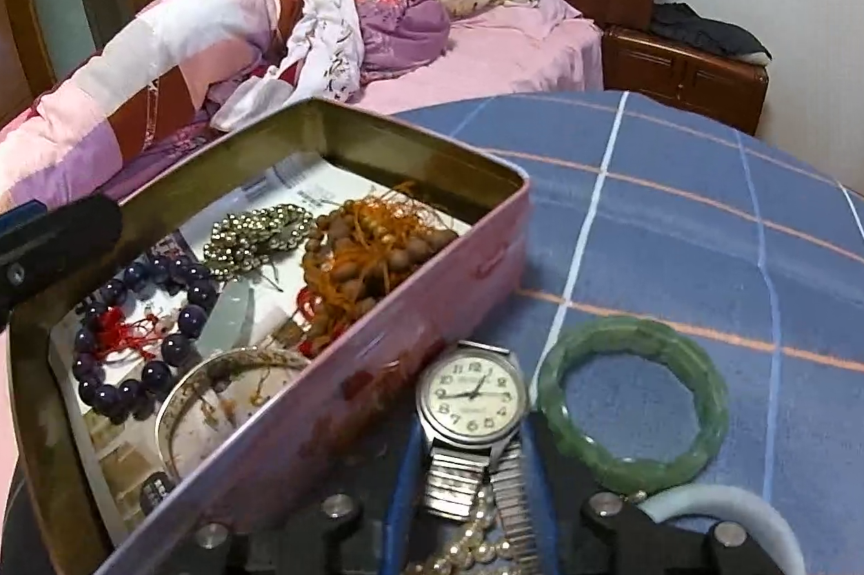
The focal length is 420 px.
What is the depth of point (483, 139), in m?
0.233
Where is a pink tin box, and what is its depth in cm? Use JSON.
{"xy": [248, 484], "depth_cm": 9.1}
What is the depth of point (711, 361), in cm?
13.8
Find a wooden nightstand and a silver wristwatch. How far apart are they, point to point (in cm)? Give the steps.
Wooden nightstand: at (674, 74), depth ≈ 101.4 cm
Silver wristwatch: at (470, 403), depth ≈ 12.2 cm
Gap across the image ≈ 100.5 cm
Depth gap = 101.4 − 12.2 = 89.2 cm
Total distance = √(gap across the image² + depth gap²) = √(100.5² + 89.2²) = 134.4 cm
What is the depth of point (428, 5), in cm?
76.4
